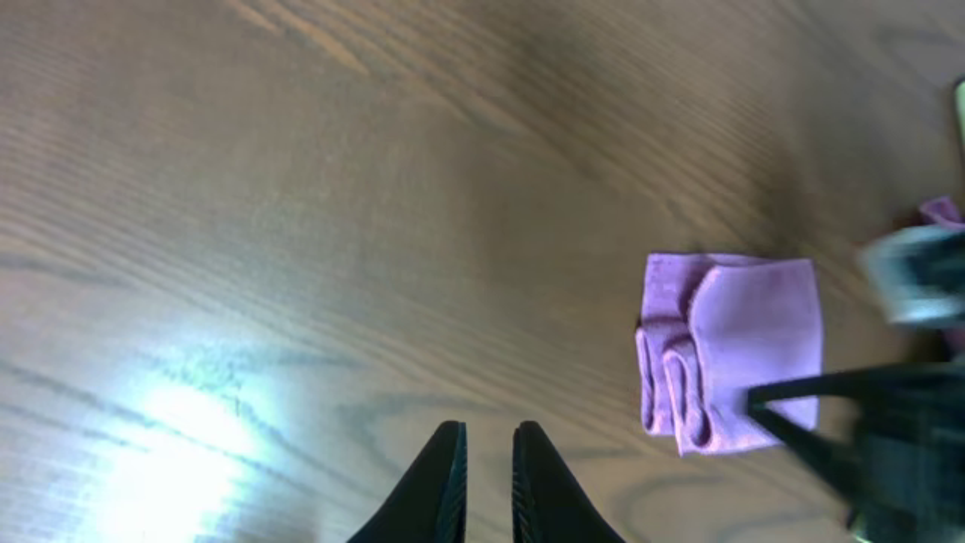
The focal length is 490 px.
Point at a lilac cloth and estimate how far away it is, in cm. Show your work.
Pixel: (729, 332)
Edge pixels: (727, 452), (731, 255)
Size in the image = √((731 − 727)² + (452 − 255)²) = 197 px
True size ≈ 15.5 cm
Distance = focal length × true size / size in the image = 490 × 15.5 / 197 = 38.6 cm
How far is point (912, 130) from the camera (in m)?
0.46
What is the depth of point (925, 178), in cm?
45.8
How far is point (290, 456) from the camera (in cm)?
31.2
